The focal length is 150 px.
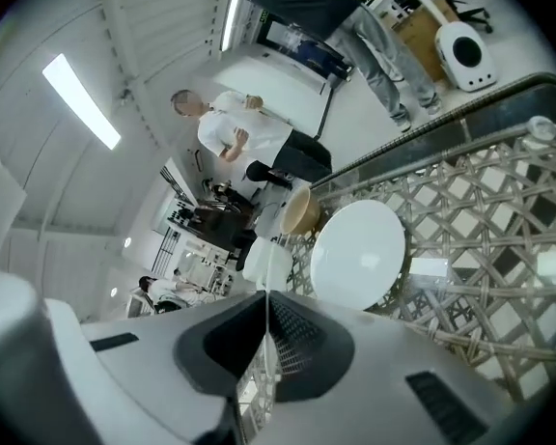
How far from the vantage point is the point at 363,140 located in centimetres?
133.7

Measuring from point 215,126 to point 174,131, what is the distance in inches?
108.82

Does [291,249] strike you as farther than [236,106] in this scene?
No

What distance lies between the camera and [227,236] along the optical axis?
6.961 feet

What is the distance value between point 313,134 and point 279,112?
2.559 feet

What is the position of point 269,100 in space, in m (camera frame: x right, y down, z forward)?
(-0.129, -2.307, 2.285)

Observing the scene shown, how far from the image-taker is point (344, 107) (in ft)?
6.896

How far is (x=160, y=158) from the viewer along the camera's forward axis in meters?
2.297

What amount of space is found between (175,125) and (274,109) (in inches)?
82.89

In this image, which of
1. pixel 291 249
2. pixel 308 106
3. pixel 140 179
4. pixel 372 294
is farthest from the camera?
pixel 308 106

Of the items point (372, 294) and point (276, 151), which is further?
point (276, 151)

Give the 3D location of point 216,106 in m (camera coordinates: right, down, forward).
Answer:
(-0.409, -0.795, 0.789)

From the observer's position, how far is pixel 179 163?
305.9cm

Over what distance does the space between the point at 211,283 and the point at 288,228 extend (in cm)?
312.0

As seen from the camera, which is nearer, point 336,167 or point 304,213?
point 304,213

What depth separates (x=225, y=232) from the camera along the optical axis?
213.9 centimetres

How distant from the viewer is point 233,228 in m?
2.091

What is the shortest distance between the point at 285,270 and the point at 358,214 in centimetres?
19.3

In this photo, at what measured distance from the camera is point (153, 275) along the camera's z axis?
208.6cm

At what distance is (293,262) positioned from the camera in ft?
1.112

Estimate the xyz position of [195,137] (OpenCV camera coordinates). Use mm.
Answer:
(-2386, -2496, 3525)

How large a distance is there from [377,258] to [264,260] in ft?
0.682

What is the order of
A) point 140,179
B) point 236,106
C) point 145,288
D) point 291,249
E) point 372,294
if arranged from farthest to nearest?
point 140,179 → point 145,288 → point 236,106 → point 291,249 → point 372,294
